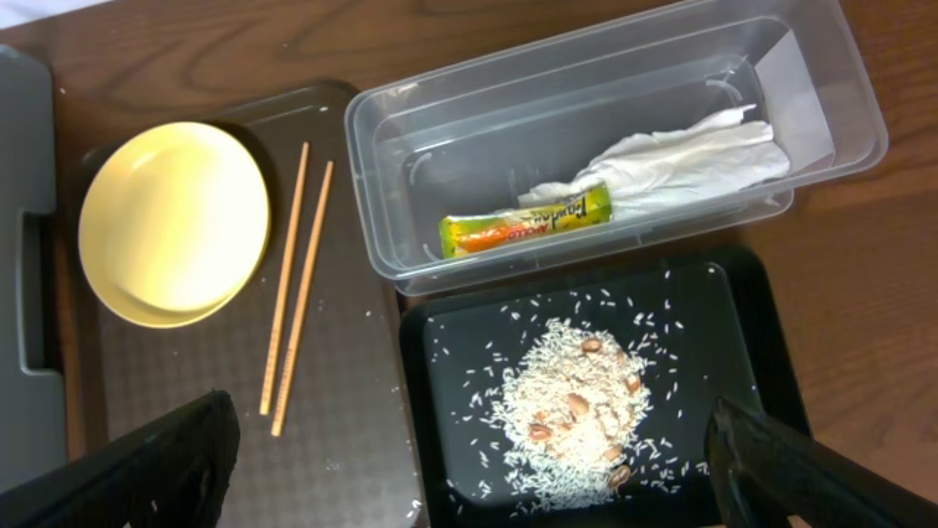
How far must the end effector move forward until its tips are level with the brown tray near (327, 475) in metres? Format: JSON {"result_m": 0.208}
The gripper needs to line up with the brown tray near (327, 475); what side-to-side move does that take in metres? Format: JSON Positive means right. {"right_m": -0.114}
How far must I push the gripper forward so the fingertips line up with the black tray near (727, 345) in metres? Format: JSON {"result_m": 0.232}
Is the robot's tool lined up with the green-and-orange wrapper near (471, 233), allowing 0.05 m of error? Format: JSON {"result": false}
